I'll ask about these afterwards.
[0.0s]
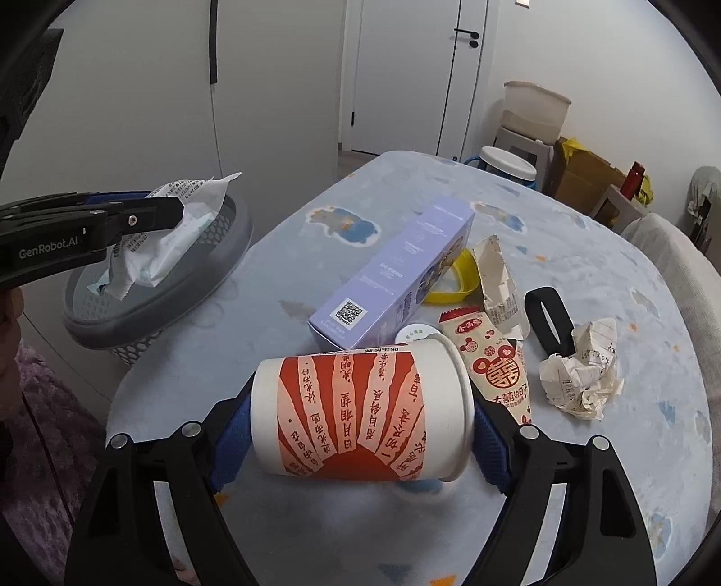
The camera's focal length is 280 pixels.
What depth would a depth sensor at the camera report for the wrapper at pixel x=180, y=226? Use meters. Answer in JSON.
{"result_m": 0.133}
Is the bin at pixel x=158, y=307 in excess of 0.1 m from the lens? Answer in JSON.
{"result": true}
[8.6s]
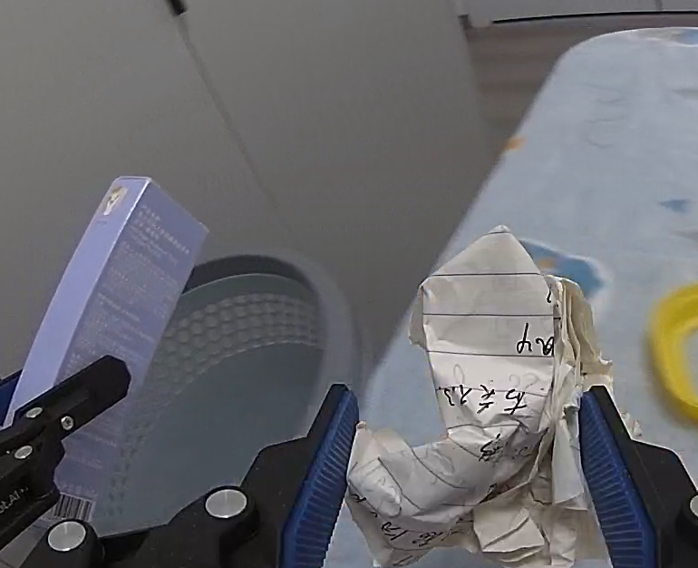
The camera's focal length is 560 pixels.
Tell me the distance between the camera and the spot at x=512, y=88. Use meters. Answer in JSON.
{"result_m": 1.436}
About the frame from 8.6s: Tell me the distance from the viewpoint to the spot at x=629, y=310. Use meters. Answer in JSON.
{"result_m": 0.254}
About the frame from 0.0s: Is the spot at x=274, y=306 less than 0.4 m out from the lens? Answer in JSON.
{"result": true}
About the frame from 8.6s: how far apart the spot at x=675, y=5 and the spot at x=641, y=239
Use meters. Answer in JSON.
{"result_m": 1.640}
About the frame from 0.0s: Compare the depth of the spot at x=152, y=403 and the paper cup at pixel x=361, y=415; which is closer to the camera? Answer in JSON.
{"result": "paper cup at pixel x=361, y=415"}
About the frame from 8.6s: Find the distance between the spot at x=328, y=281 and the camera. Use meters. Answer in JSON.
{"result_m": 0.339}
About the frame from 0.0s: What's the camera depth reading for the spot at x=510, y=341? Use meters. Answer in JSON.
{"result_m": 0.158}
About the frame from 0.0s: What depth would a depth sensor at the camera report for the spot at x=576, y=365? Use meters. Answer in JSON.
{"result_m": 0.144}
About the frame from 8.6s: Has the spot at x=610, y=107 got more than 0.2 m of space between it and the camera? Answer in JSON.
{"result": true}
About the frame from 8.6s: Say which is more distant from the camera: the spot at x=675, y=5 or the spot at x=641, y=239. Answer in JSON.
{"result": "spot at x=675, y=5"}
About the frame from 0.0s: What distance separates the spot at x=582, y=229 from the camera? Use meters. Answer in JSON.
{"result_m": 0.384}
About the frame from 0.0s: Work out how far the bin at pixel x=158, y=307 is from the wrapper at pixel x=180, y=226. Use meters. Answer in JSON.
{"result_m": 0.084}
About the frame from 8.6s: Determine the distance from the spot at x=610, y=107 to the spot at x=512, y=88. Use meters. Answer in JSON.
{"result_m": 1.148}
